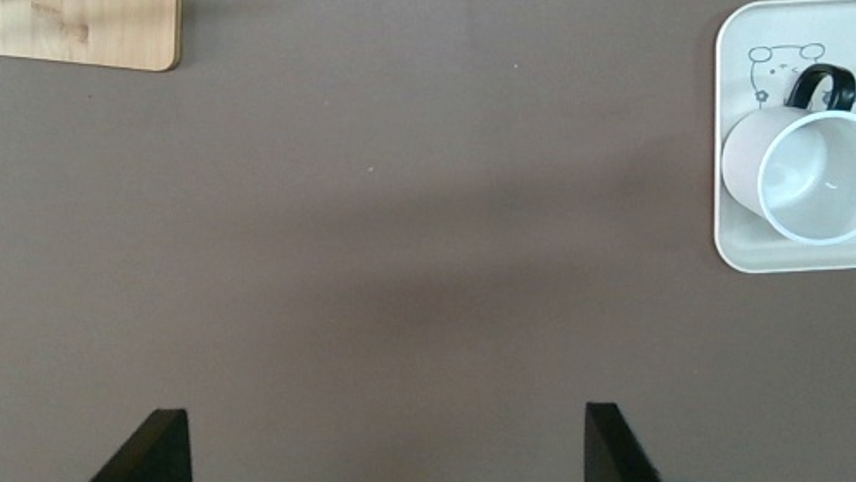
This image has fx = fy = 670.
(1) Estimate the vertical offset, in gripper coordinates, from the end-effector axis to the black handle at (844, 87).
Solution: up: 3.6 in
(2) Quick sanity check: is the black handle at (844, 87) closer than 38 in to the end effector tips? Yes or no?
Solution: yes
